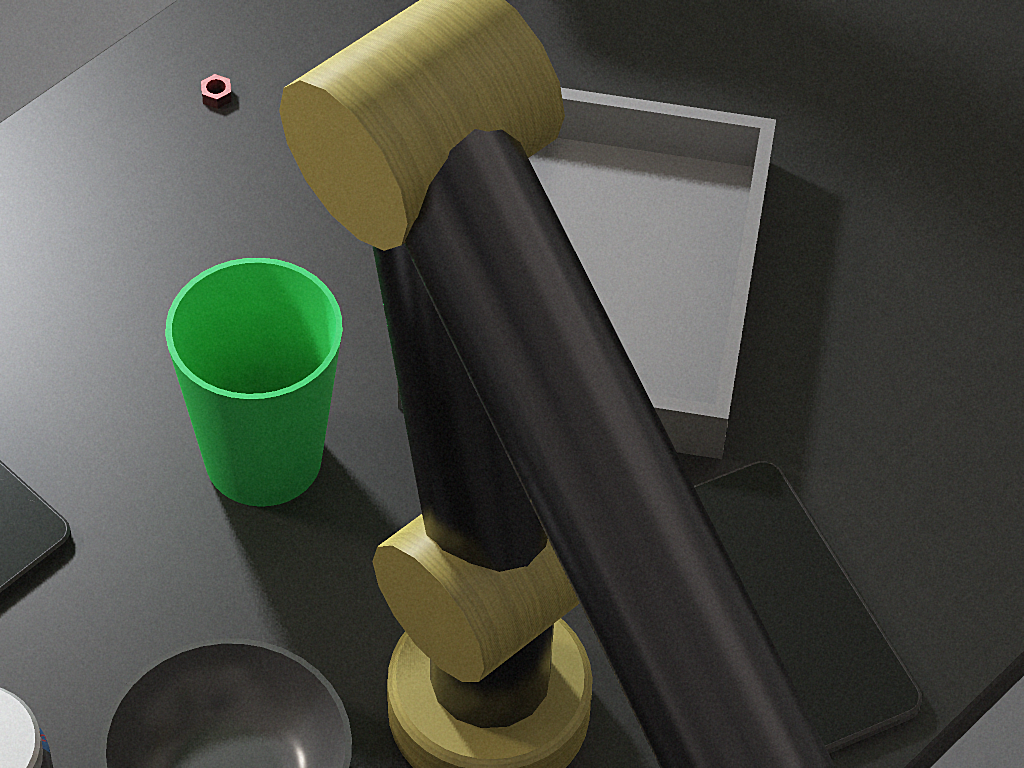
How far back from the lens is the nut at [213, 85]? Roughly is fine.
1.7m

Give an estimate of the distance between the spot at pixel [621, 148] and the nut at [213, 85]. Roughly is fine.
0.2m

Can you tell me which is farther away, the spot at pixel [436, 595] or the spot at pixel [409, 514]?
the spot at pixel [409, 514]

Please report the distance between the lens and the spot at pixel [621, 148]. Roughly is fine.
1.7m

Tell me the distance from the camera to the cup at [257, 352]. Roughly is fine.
1.5m

